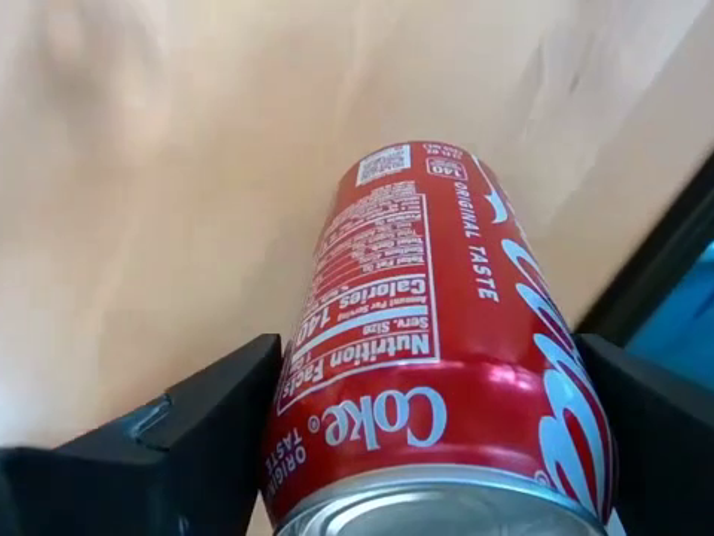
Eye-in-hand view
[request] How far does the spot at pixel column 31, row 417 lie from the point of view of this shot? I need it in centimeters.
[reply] 18.6 centimeters.
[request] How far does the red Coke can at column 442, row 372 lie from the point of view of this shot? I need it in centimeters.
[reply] 6.5 centimeters.
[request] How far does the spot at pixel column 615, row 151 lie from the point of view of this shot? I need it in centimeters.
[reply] 18.8 centimeters.
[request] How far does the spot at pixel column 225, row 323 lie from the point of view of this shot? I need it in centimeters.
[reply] 18.6 centimeters.
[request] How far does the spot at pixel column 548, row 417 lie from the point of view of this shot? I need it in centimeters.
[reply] 6.4 centimeters.
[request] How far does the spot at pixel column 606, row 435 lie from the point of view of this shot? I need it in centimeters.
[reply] 7.4 centimeters.
